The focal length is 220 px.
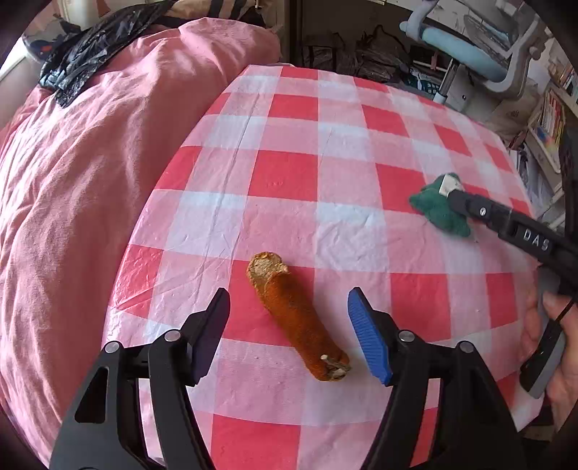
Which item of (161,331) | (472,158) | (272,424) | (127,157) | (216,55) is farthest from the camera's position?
(216,55)

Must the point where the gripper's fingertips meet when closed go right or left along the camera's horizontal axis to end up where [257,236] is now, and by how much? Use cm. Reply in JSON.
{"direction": "left", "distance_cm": 2.2}

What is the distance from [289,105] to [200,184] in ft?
0.486

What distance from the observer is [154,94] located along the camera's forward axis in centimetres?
19.4

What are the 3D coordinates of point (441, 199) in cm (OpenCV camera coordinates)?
(13.7, -3.2, 16.2)

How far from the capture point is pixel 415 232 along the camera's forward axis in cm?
16.9

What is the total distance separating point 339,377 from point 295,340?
36 mm

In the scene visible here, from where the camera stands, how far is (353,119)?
0.232m

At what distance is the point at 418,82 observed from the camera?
3.010 feet

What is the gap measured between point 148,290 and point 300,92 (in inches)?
11.28

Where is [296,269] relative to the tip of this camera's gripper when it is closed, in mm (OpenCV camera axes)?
(6, -11, 23)

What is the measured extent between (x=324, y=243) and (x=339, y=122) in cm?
15.3

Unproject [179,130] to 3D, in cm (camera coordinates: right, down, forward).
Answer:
(-12.4, -11.9, 21.3)

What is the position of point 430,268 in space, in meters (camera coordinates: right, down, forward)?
(0.117, 0.027, 0.154)

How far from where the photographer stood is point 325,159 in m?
0.200

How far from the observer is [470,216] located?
0.137 m

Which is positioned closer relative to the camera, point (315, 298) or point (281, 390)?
point (281, 390)

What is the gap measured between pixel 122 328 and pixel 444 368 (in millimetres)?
200

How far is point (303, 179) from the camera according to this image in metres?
0.188

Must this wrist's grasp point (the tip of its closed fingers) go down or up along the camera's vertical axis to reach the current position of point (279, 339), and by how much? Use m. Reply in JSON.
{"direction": "down", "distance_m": 0.032}

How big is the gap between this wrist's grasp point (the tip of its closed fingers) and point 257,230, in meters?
0.056

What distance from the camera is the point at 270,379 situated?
11.9 centimetres

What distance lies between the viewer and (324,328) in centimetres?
12.4

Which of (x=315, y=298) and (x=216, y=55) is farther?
(x=216, y=55)

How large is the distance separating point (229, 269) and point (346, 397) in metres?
0.120

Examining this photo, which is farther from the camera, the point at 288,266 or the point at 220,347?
the point at 288,266

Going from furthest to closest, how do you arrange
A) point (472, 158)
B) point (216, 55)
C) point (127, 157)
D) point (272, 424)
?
1. point (216, 55)
2. point (472, 158)
3. point (127, 157)
4. point (272, 424)
